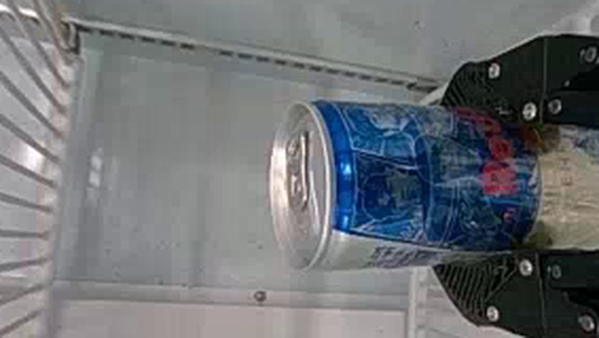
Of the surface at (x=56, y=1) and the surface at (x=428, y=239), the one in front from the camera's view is the surface at (x=428, y=239).
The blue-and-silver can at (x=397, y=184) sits 13 cm from the camera.
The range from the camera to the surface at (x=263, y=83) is 39 cm.
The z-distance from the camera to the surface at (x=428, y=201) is 13 cm.
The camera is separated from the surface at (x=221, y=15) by 30 cm.
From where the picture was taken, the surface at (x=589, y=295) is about 12 cm away.
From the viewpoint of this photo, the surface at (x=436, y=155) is 13 cm away.
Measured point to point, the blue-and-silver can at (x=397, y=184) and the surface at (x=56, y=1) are 27 cm apart.
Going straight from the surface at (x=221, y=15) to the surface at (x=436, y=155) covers 21 cm.
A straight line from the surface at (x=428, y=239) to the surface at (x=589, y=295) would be 4 cm long.
